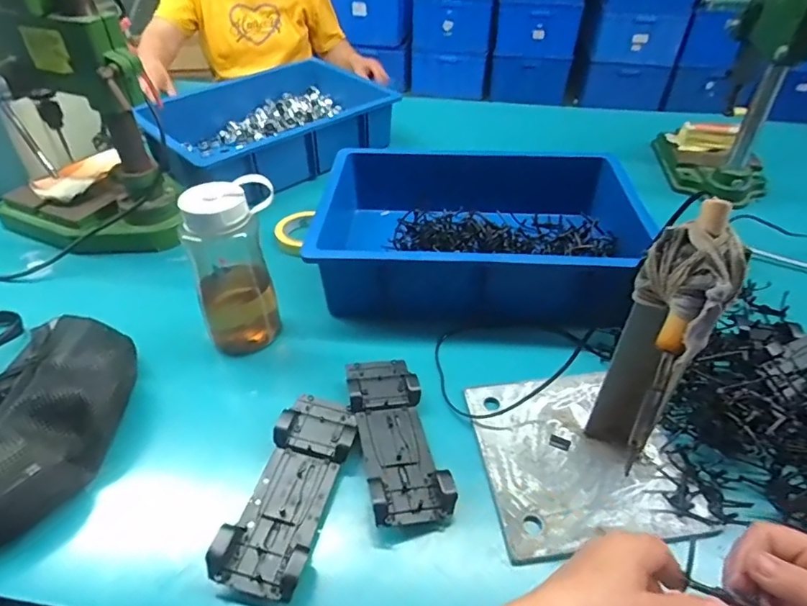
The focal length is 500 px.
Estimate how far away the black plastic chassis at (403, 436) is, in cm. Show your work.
Endpoints: (382, 361), (420, 525)
True size ~ 17.6 cm
Size in the image = sqrt((420 - 382)**2 + (525 - 361)**2) = 168 px
Distance = focal length * true size / size in the image = 500 * 17.6 / 168 = 52.4 cm
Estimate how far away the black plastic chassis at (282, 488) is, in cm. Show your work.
Endpoints: (326, 402), (240, 594)
True size ~ 20.0 cm
Size in the image = sqrt((326 - 240)**2 + (594 - 402)**2) = 210 px
Distance = focal length * true size / size in the image = 500 * 20.0 / 210 = 47.6 cm
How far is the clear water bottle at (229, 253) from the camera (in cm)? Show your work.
Endpoints: (224, 180), (237, 355)
True size ~ 21.4 cm
Size in the image = sqrt((237 - 224)**2 + (355 - 180)**2) = 175 px
Distance = focal length * true size / size in the image = 500 * 21.4 / 175 = 61.1 cm
